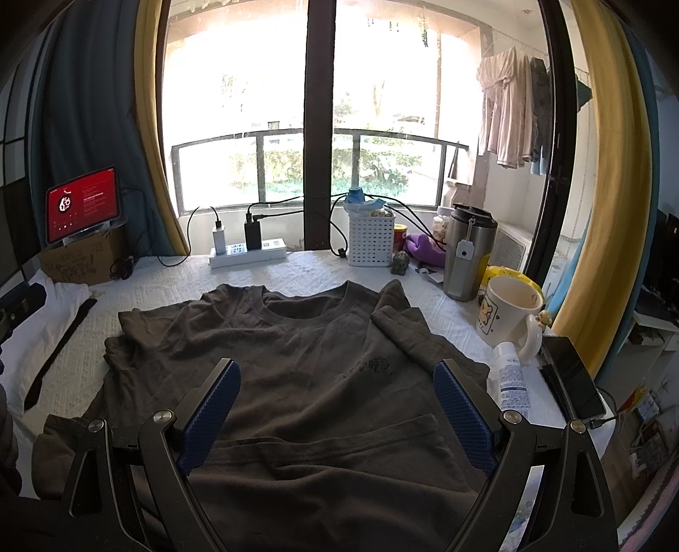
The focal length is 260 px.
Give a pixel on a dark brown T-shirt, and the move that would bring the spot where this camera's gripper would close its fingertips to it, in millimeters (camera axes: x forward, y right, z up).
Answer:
(305, 365), offset (194, -42, -62)

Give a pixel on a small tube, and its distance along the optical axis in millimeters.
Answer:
(511, 378), 256 millimeters

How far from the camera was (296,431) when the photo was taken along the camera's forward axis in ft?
0.774

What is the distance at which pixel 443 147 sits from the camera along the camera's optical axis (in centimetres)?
191.9

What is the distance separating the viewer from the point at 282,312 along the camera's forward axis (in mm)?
415

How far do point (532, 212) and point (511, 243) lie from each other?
1.655 feet

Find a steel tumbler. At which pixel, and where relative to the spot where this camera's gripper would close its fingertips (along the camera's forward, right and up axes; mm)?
[467, 250], offset (255, 211, 98)

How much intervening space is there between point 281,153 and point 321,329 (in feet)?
6.326

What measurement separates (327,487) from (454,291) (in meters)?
0.380

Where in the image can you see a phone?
(572,373)

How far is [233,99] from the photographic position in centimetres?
156.0

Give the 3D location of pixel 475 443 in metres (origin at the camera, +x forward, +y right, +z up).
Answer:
(0.067, 0.047, -0.052)

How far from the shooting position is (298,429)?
0.782ft

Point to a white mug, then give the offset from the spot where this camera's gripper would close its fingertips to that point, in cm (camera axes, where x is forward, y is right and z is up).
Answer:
(509, 314), offset (17.6, 23.9, 0.0)

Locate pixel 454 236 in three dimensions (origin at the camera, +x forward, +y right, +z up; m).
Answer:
(0.403, 0.198, 0.088)

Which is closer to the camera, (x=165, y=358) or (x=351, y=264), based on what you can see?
(x=165, y=358)

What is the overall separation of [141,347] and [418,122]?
7.625 ft

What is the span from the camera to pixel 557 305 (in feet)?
2.645

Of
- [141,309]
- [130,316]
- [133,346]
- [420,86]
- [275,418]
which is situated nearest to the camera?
[275,418]

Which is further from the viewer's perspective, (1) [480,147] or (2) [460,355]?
(1) [480,147]

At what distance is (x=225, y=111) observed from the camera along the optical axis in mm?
1599

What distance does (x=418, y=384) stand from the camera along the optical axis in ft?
0.938

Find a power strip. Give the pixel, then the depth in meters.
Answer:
[246,253], 0.585 meters
